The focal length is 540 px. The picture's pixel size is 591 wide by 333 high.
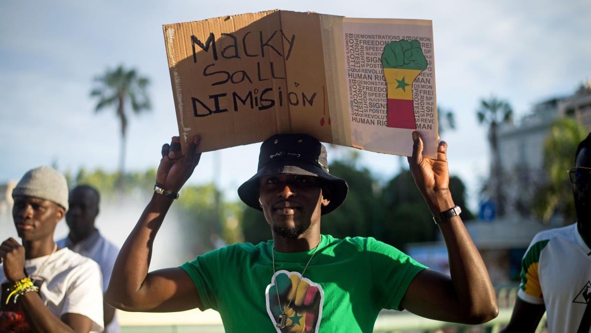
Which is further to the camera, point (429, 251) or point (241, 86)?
point (429, 251)

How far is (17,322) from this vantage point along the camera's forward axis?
2.78 m

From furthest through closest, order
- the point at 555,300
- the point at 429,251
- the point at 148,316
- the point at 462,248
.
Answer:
the point at 429,251 → the point at 148,316 → the point at 555,300 → the point at 462,248

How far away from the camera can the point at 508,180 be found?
3466 cm

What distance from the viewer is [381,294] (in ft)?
7.72

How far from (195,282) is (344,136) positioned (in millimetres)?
931

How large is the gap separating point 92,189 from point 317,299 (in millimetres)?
3224

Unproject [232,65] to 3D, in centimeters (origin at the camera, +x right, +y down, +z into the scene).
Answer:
(-28, -44, 238)

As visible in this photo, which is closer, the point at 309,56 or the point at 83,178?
the point at 309,56

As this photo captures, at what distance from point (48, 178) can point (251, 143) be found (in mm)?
1412

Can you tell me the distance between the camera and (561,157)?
70.2 feet

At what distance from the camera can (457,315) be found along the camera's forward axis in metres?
2.17

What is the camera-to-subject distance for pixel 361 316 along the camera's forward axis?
7.48 feet

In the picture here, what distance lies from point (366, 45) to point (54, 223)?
2.13m

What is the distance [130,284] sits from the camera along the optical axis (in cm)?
229

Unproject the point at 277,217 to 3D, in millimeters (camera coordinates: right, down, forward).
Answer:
(-79, 225, 2391)

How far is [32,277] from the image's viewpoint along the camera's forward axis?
9.53 ft

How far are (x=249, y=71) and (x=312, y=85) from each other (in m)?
0.29

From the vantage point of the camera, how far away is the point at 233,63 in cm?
237

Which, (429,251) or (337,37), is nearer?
(337,37)

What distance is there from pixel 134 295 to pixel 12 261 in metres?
0.83

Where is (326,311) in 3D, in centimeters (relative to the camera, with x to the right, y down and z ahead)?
(13, 60, 223)

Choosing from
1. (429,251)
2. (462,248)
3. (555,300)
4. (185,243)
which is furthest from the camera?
(185,243)
